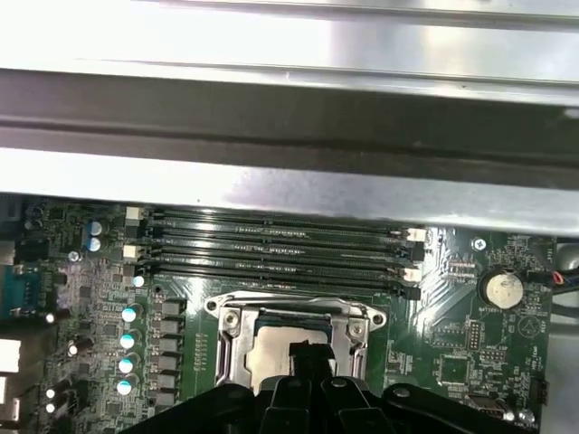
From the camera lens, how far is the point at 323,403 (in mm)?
110

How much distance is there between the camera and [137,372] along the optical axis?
0.207 meters

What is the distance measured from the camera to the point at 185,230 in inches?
7.99

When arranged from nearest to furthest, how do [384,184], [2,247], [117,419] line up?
[384,184] → [2,247] → [117,419]

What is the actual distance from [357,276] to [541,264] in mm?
102

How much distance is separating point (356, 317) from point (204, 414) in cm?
11.9

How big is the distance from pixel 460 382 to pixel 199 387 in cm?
15.0

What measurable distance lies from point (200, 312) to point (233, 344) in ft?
0.088

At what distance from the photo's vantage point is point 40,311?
0.209 meters

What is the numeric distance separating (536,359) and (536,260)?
2.20 inches

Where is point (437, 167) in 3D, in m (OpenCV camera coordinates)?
(0.022, -0.008, 0.053)

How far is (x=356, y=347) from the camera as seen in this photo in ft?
0.648

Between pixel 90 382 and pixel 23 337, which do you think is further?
pixel 90 382

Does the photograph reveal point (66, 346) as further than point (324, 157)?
Yes

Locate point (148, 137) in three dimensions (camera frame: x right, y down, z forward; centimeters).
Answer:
(-2.2, -1.3, 5.5)

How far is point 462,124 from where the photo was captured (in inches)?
2.08

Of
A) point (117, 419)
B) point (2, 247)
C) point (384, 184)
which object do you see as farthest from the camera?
point (117, 419)

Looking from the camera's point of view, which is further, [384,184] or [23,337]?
[23,337]

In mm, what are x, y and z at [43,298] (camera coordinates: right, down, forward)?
(-145, 46, 209)

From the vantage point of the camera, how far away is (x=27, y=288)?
20.3 cm

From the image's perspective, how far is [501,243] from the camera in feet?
0.651

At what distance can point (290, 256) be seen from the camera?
20.2 cm

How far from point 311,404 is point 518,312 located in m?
0.155
